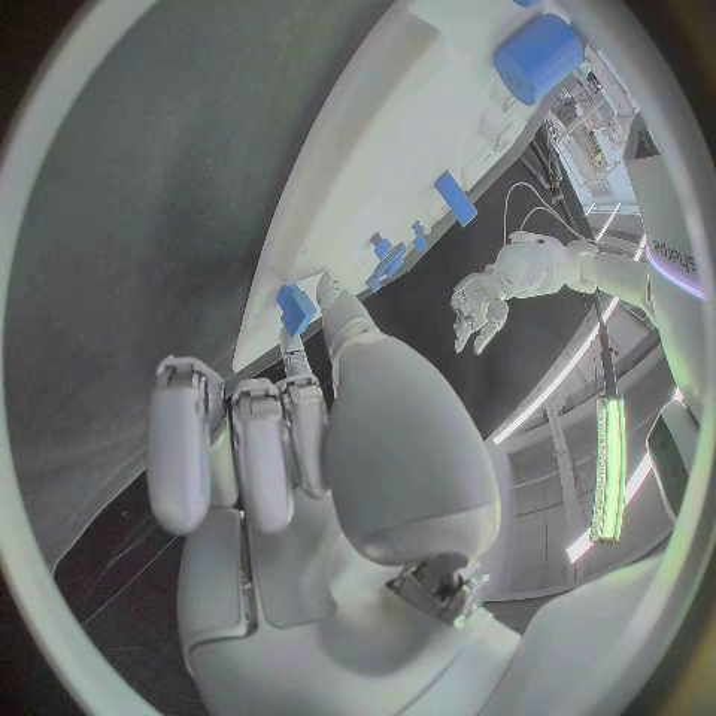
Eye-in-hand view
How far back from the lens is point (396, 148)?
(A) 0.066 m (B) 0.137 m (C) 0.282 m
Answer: (A)
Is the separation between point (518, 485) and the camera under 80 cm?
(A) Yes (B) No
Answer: (B)
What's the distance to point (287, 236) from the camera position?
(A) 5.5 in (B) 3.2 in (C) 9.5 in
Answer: (B)
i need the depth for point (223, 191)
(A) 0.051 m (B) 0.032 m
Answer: (A)
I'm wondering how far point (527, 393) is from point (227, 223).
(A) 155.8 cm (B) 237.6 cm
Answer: (A)
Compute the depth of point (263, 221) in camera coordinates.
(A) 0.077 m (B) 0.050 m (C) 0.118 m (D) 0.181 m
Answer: (A)
